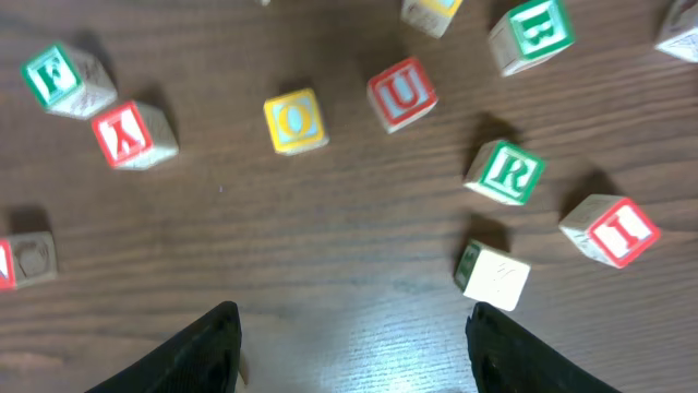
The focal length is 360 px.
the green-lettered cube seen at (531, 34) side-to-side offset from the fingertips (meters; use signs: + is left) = -0.099
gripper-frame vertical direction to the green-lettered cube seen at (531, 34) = up
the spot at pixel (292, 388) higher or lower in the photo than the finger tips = lower
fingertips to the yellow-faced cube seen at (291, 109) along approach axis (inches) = 5.2
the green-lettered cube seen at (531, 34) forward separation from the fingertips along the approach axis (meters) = 0.141
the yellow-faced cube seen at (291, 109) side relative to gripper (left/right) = left
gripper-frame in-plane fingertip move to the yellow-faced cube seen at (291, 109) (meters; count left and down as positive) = (0.034, -0.028)
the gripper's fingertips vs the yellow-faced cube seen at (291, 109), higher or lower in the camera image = lower
